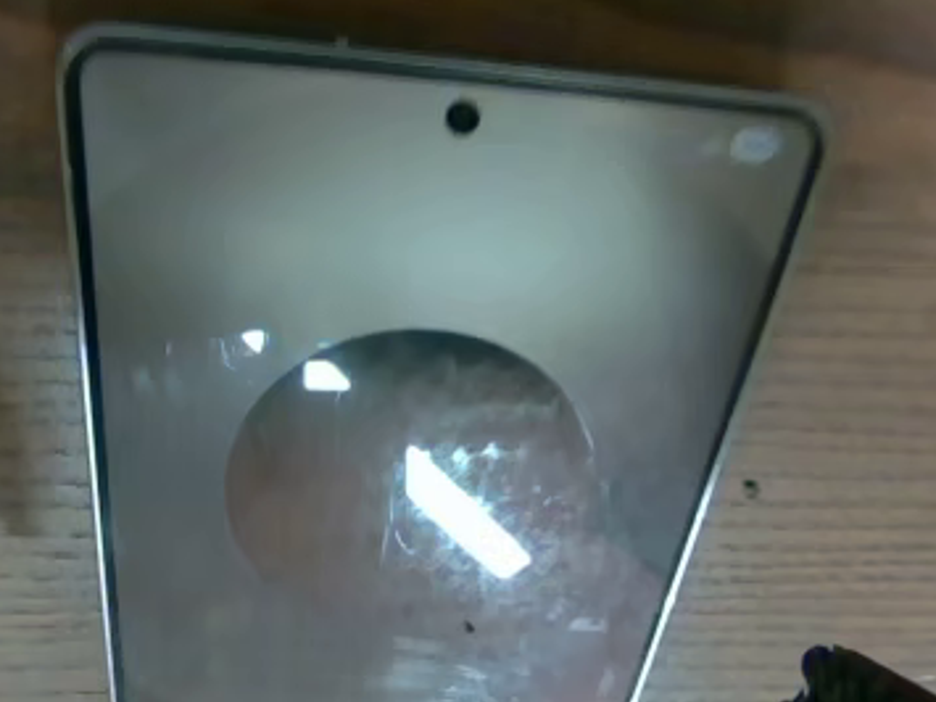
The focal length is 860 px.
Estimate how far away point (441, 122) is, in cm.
8.9
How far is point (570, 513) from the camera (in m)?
0.118
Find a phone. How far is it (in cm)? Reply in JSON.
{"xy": [431, 257], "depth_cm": 9.6}
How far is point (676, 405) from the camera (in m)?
0.110
